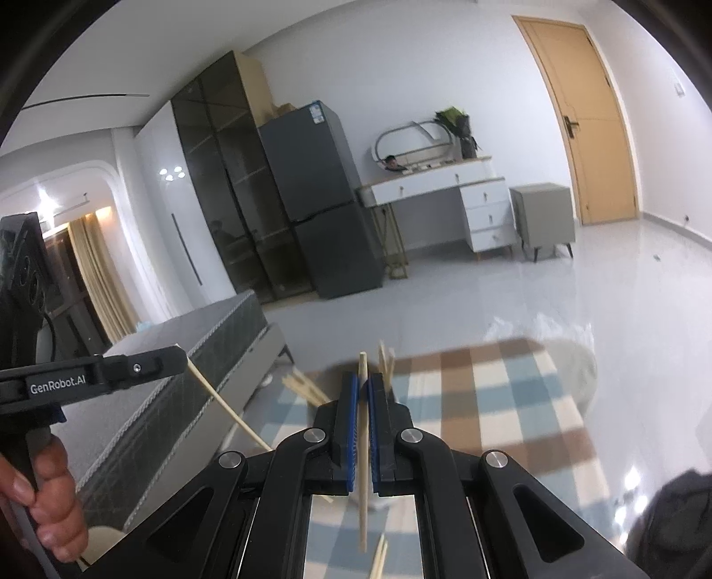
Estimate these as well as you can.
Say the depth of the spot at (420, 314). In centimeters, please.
I'd estimate 146.4 cm.

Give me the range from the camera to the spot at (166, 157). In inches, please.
I'd estimate 69.6 in.

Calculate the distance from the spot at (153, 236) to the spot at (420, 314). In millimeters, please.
Approximately 2575 mm.

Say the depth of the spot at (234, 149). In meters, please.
Around 1.696 m.

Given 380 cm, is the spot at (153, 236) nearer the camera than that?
yes

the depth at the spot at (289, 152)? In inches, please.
61.9 in.

